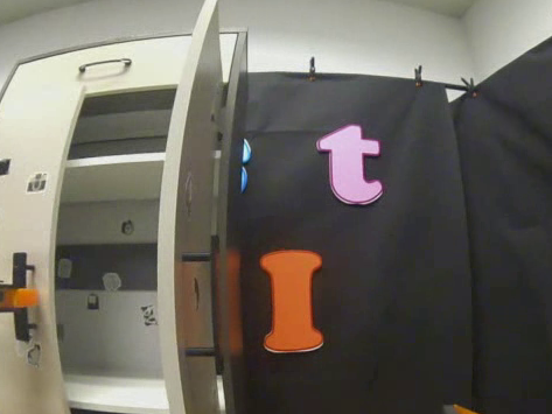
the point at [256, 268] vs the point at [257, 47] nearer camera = point at [256, 268]
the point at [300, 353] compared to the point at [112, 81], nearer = point at [112, 81]
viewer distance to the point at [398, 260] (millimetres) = 1054
